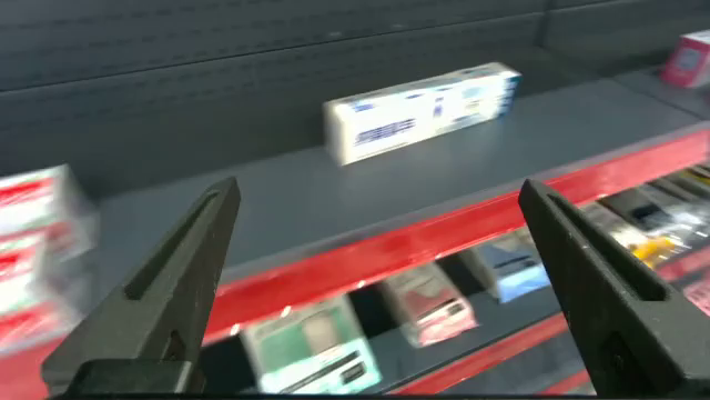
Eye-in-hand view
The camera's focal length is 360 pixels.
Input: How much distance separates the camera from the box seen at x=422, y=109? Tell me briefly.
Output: It's 338 mm away.
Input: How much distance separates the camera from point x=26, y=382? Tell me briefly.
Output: It's 242 mm away.
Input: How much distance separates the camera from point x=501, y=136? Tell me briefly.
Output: It's 366 mm away.
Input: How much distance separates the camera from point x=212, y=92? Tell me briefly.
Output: It's 469 mm away.
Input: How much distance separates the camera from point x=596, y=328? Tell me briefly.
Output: It's 88 mm away.
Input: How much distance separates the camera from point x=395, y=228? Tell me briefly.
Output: It's 282 mm away.
